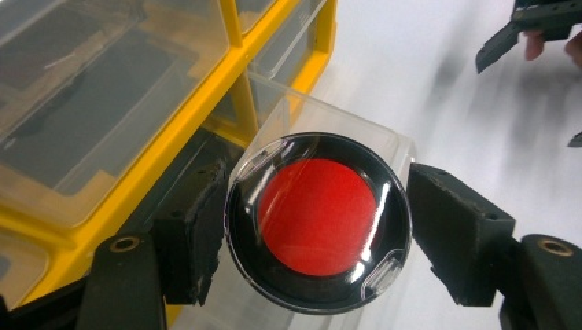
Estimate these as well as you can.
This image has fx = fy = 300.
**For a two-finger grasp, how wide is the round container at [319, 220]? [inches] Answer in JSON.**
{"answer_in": 2.1}

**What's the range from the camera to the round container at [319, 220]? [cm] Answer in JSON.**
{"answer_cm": 8.5}

